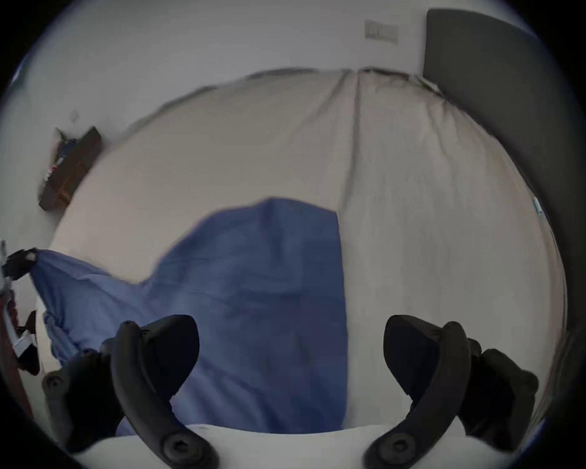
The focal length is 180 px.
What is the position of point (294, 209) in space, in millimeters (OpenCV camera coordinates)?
(1, -28, 199)

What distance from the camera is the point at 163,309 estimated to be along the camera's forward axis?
0.510ft

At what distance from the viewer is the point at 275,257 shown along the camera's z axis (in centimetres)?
17.3

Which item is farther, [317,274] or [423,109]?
[423,109]

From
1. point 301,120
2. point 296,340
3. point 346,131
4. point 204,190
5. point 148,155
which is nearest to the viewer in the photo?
point 296,340

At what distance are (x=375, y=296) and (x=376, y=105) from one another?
43.1cm

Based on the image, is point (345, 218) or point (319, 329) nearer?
point (319, 329)

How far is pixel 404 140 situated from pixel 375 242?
0.224 meters

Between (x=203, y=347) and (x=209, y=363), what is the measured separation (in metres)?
0.017

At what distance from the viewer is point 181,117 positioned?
493 millimetres

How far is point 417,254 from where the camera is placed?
15.3cm

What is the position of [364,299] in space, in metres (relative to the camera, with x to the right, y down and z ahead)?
(0.063, 0.057, 0.142)

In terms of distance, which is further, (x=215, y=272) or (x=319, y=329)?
(x=215, y=272)

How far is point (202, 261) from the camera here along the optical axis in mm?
180

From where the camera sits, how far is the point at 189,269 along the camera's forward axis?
177 mm

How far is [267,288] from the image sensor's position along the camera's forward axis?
0.157m

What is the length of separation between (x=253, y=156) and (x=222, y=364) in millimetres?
279

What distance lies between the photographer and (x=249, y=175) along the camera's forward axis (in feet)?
0.788

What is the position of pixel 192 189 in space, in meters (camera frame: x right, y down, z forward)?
(-0.157, -0.071, 0.246)

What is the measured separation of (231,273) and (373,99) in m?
0.517

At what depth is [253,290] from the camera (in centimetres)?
15.8

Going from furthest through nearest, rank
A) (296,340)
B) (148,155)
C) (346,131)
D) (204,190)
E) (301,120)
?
(148,155)
(301,120)
(346,131)
(204,190)
(296,340)

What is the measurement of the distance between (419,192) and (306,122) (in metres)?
0.240
